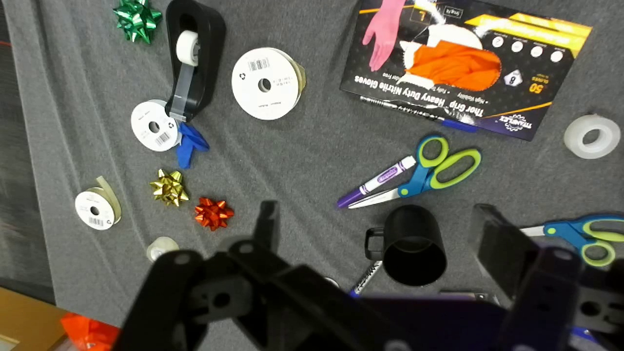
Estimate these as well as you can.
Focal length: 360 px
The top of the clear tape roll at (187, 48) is 5.4 centimetres above the table.
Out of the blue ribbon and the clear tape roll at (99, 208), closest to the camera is the blue ribbon.
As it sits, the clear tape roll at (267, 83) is 1.9 centimetres tall.
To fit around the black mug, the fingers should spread 9.7 centimetres.
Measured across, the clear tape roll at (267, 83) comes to 10.6 centimetres.
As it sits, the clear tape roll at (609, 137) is 2.0 centimetres tall.
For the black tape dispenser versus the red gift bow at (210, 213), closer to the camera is the black tape dispenser.
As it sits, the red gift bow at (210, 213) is 2.6 centimetres tall.
